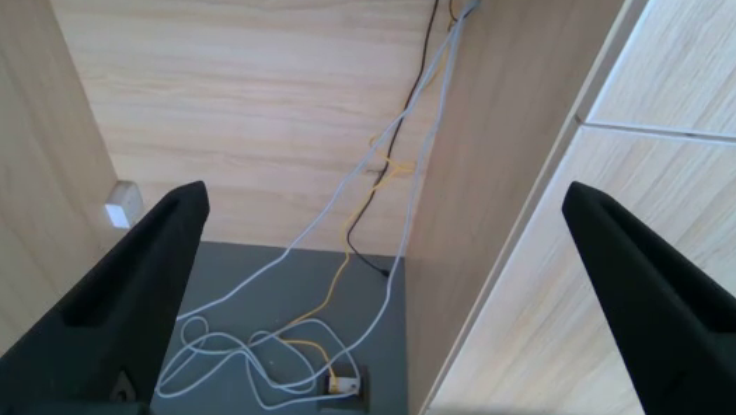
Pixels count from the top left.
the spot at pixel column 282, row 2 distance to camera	80 centimetres
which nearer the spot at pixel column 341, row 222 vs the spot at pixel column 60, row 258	The spot at pixel column 60, row 258
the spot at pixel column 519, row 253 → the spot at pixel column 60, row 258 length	86 centimetres
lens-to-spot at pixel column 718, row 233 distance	46 centimetres
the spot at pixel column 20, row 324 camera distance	82 centimetres
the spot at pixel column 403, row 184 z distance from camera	107 centimetres
